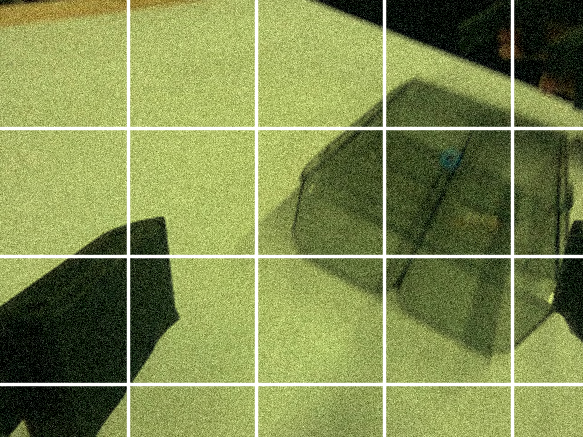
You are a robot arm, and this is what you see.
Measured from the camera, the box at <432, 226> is 0.234 metres away.
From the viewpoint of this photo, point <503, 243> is 0.246 metres away.
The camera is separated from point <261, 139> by 0.293 metres.
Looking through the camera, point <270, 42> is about 0.444 metres away.
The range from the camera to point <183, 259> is 0.199 metres.
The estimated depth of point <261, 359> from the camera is 0.166 metres.
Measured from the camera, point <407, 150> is 0.313 metres away.
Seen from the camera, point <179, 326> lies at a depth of 0.172 metres.
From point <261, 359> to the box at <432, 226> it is 0.131 metres.
